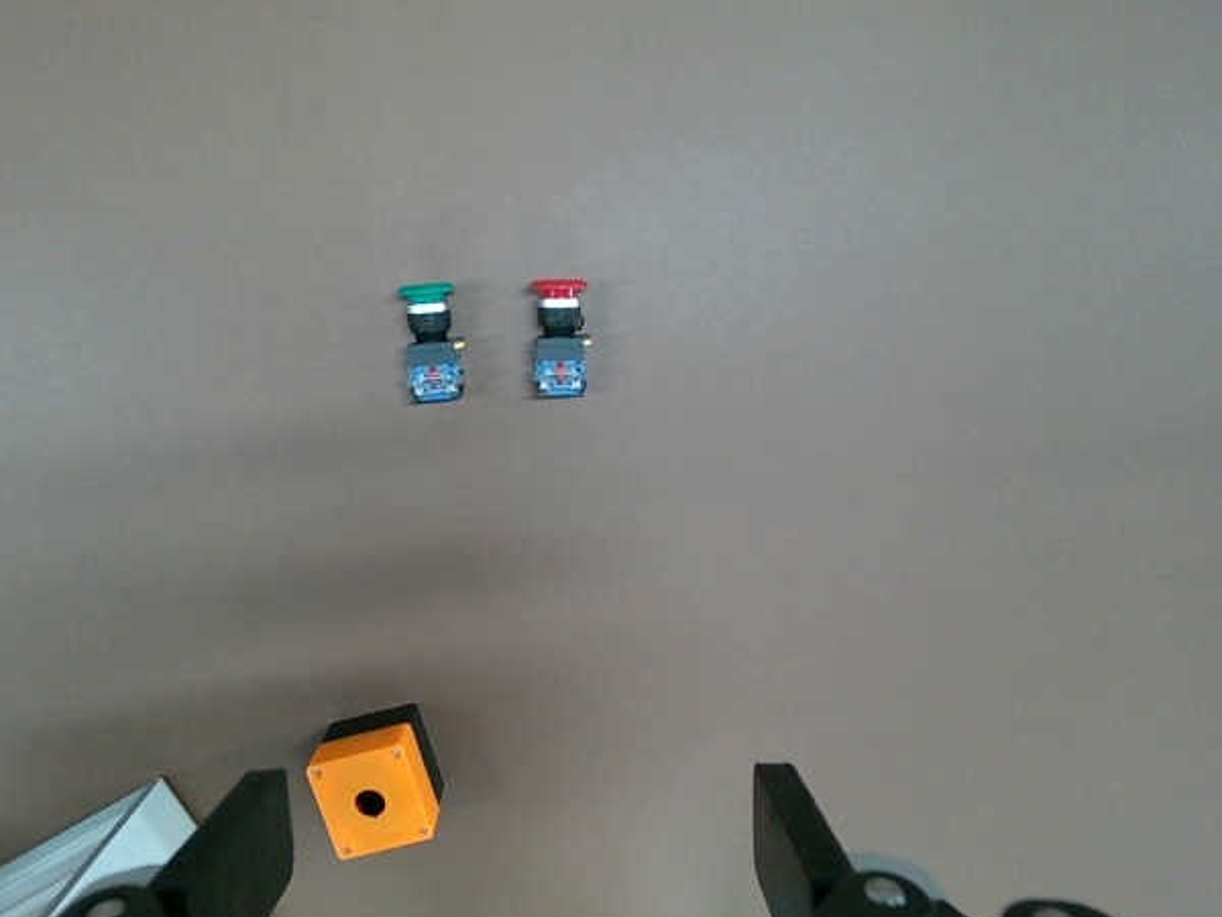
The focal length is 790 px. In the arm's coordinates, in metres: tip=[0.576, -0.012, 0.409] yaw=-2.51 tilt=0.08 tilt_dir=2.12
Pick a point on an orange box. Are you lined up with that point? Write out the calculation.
Orange box: pixel (373, 773)
Spot straight below the gripper: (557, 459)
Gap right in the picture ~ -0.132 m
Gap up in the picture ~ -0.213 m
Picture right, in the arm's axes = (cos(yaw), sin(yaw)) = (cos(-2.51), sin(-2.51)) = (-0.807, -0.590)
Picture up, in the arm's axes = (-sin(yaw), cos(yaw)) = (0.590, -0.807)
Move = gap right * picture right + gap up * picture up = -0.132 * (-0.807, -0.590) + (-0.213) * (0.590, -0.807) = (-0.019, 0.250) m
New position = tip + move = (0.576, -0.012) + (-0.019, 0.250) = (0.557, 0.238) m
Distance to move = sqrt((-0.019)**2 + 0.250**2) = 0.251 m
Lined up (within 0.02 m)? 0.251 >= 0.02, so no
